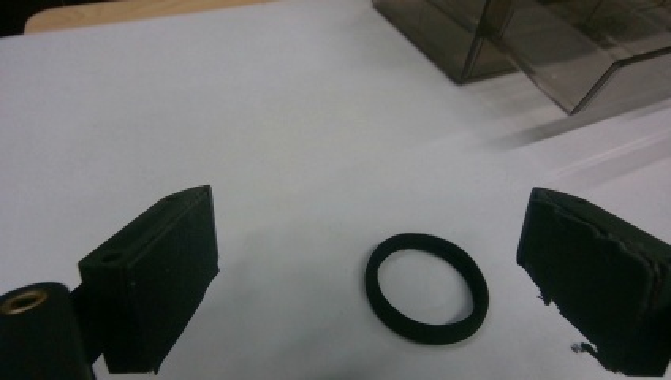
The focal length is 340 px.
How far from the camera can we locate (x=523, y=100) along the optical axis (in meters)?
0.23

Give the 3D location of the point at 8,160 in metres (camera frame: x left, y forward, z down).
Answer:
(0.174, 0.181, -0.016)

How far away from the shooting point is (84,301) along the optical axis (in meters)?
0.06

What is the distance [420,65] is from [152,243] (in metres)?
0.23

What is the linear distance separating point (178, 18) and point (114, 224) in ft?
0.68

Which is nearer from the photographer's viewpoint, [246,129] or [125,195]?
[125,195]

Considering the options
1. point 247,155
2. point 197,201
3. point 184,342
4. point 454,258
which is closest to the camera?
point 197,201

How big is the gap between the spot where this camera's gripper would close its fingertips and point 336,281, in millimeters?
45

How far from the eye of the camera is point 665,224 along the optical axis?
0.17 metres

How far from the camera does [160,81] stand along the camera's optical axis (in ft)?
0.75

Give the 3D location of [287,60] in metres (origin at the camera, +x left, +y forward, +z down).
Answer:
(0.035, 0.248, -0.093)

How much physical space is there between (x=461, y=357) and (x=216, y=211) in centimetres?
12.2

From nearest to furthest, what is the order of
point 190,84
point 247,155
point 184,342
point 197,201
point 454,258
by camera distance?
point 197,201, point 184,342, point 454,258, point 247,155, point 190,84

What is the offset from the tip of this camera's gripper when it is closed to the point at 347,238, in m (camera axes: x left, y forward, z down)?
(0.004, 0.044, 0.014)

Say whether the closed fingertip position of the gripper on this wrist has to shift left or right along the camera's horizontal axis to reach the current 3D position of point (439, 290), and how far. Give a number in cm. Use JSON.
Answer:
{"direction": "right", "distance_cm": 3.4}

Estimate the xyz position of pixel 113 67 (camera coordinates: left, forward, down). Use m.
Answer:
(0.156, 0.238, -0.086)

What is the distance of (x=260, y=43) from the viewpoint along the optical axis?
0.26 m

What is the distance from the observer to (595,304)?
7.0cm

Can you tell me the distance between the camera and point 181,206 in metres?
0.08

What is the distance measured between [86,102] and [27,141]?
0.04 m

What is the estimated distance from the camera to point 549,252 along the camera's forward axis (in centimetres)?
8.3

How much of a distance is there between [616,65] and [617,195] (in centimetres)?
6.9

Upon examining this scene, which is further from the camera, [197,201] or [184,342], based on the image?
[184,342]

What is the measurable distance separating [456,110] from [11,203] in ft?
0.81

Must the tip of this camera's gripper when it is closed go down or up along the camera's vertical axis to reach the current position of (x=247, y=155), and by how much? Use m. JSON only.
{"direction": "up", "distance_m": 0.026}

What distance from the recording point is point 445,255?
0.15 m

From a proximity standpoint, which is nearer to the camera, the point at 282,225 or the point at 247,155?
the point at 282,225
